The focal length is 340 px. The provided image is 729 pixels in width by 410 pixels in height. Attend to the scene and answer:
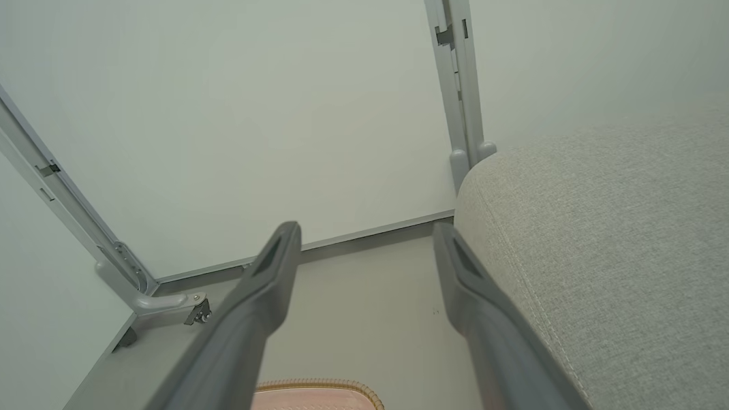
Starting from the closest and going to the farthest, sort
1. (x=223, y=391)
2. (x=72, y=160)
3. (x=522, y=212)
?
(x=223, y=391)
(x=522, y=212)
(x=72, y=160)

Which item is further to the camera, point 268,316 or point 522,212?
point 522,212

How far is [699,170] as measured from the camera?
302 millimetres

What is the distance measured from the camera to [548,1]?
61.9cm

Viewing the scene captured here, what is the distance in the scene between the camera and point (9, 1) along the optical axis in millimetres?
608

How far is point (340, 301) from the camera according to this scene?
31.68 inches

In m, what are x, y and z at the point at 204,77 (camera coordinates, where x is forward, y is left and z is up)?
(0.695, 0.340, 0.272)

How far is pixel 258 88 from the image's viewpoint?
70.7 cm

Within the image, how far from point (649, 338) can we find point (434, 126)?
0.59 metres

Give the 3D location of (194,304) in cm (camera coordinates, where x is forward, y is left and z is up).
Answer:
(85.3, 44.3, -26.1)

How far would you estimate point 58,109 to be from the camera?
724 millimetres

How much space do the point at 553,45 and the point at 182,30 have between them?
73.6cm

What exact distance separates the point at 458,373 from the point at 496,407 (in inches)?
23.15

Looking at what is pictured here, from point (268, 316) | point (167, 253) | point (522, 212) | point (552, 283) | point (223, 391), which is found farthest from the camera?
point (167, 253)

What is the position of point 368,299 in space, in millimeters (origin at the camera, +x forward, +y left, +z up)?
(782, -10, -221)

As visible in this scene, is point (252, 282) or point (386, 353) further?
point (386, 353)

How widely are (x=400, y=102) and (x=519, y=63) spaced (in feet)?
0.81

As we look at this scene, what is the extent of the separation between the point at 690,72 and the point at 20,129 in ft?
4.89

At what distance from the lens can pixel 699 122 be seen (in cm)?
36.2

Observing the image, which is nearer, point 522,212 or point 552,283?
point 552,283

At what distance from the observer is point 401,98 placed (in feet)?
2.35

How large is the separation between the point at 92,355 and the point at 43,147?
1.690 ft

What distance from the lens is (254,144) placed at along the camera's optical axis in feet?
2.52
